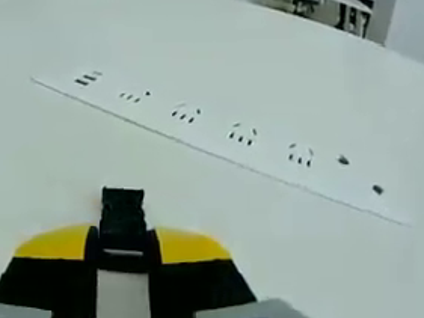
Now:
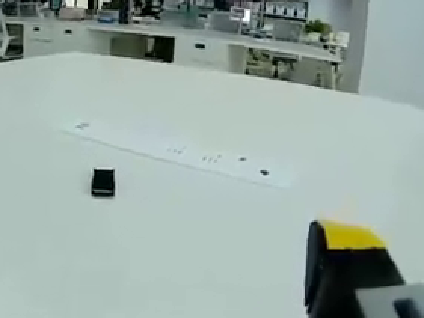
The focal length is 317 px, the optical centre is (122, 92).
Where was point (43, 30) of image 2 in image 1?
out of view
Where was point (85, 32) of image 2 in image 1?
out of view
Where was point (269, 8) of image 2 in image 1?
out of view
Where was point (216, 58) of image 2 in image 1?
out of view
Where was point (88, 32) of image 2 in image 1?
out of view
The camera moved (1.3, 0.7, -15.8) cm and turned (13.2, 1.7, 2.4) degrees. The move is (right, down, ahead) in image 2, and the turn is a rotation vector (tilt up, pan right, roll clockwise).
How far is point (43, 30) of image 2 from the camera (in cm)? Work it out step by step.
Same point in image 1: out of view, so can't triangulate
Depth by eye ≈ 318.3 cm
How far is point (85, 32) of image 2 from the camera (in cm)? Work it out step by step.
Same point in image 1: out of view, so can't triangulate
Depth by eye ≈ 299.4 cm
